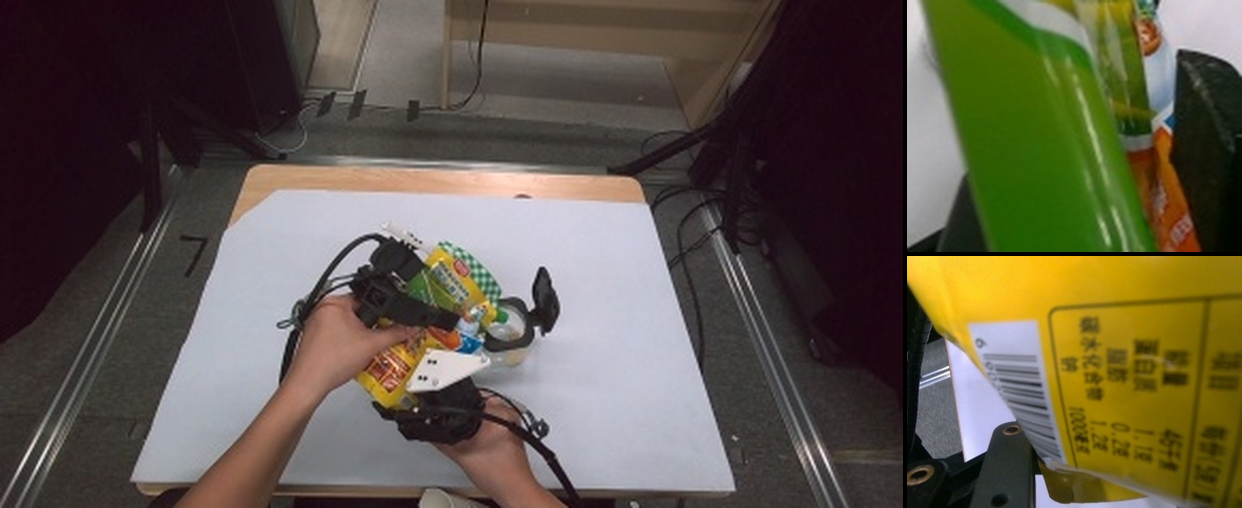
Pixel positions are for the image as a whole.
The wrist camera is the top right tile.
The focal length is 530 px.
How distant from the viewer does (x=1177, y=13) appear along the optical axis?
1.011ft

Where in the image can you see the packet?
[1052, 162]

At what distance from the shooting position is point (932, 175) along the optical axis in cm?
23.1

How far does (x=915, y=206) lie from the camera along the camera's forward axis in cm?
22.5

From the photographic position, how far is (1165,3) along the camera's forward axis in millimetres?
306

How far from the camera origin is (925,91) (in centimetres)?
23.8

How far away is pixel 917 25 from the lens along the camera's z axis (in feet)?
0.799
